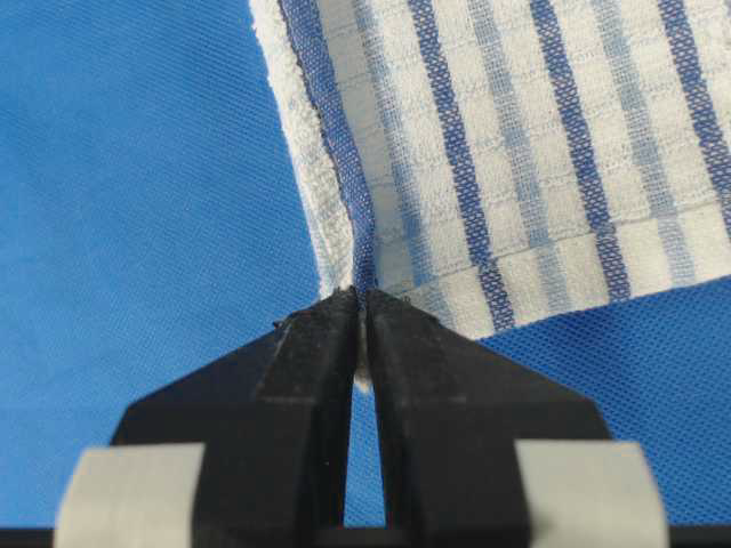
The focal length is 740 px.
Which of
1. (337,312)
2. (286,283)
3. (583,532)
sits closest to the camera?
(583,532)

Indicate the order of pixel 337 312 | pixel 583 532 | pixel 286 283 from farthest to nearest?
1. pixel 286 283
2. pixel 337 312
3. pixel 583 532

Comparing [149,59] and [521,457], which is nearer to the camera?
[521,457]

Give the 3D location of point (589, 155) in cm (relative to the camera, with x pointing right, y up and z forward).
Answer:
(5.1, 2.8, 16.2)

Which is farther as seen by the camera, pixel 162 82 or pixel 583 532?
pixel 162 82

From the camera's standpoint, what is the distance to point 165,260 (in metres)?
0.200

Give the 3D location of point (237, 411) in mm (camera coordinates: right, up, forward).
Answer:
(-14, -15, 83)

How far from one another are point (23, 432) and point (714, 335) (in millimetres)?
191

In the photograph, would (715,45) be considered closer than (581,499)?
No

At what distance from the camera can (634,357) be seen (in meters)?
0.164

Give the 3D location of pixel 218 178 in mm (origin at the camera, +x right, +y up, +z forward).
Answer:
(-37, 28, 194)

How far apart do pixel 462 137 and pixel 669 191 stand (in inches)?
1.84

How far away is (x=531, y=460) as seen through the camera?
0.253 ft

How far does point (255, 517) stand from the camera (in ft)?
0.235

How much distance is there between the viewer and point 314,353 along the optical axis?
0.107m

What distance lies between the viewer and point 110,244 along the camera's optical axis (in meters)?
0.206

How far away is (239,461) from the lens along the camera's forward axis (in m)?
0.076

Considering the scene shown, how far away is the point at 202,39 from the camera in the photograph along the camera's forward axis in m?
0.192

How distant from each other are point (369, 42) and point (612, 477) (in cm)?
12.7

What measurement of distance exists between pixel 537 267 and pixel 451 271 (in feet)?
0.063

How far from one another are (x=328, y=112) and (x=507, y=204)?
0.047 meters

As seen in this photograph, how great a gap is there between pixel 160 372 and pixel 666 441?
5.12 inches

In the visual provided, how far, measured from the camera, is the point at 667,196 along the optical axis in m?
0.159
